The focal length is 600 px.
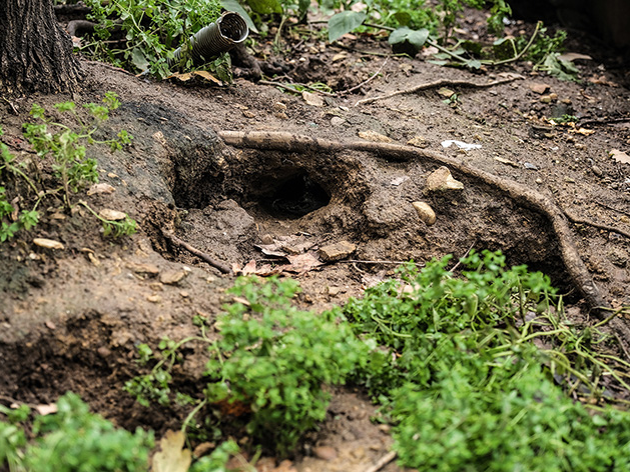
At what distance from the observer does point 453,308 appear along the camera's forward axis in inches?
103

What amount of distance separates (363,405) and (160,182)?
1.61 meters

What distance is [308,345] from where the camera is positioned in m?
2.06

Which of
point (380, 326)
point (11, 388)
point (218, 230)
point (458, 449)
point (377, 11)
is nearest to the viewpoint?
point (458, 449)

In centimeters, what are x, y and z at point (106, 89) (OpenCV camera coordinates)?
(-125, -88, 359)

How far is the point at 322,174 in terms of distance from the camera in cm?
383

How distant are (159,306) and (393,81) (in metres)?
3.06

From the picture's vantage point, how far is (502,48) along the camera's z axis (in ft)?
17.9

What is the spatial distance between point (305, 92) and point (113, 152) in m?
1.74

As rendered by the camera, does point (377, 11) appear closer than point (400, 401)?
No

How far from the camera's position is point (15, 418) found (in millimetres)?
1952

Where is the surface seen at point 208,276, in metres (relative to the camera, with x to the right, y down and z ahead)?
(-0.50, 0.19, 2.81)

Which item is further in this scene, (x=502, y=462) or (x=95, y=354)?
(x=95, y=354)

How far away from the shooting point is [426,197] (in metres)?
3.56

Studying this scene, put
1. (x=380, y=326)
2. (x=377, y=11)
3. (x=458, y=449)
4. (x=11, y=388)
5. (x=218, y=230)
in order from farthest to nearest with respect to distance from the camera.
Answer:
(x=377, y=11), (x=218, y=230), (x=380, y=326), (x=11, y=388), (x=458, y=449)

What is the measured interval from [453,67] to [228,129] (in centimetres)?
239

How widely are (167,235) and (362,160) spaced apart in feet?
4.30

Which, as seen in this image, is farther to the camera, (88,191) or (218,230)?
(218,230)

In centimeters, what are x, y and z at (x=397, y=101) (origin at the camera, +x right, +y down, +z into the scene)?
(62, -102, 450)

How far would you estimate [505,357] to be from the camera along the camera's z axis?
2.49 meters

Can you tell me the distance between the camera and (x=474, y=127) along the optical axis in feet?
14.0

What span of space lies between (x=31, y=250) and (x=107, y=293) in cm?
39

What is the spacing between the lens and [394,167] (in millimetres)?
3732
